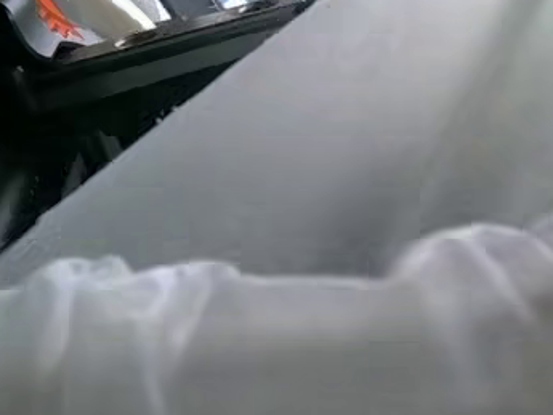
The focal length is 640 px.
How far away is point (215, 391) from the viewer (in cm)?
13.9

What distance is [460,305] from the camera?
136 mm

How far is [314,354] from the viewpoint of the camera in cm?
13.8

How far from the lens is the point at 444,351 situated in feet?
0.44

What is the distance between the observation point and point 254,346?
0.450ft

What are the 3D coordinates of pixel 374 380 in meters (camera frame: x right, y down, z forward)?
(0.021, 0.038, 0.137)

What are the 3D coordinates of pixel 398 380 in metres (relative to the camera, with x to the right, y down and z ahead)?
(0.026, 0.038, 0.136)

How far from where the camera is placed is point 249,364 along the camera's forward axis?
0.449 ft

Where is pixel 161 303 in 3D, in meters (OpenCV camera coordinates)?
(-0.026, 0.022, 0.149)

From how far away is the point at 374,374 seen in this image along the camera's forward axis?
137 millimetres

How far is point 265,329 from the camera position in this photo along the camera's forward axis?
14.0cm

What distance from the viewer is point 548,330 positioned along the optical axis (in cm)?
13.2
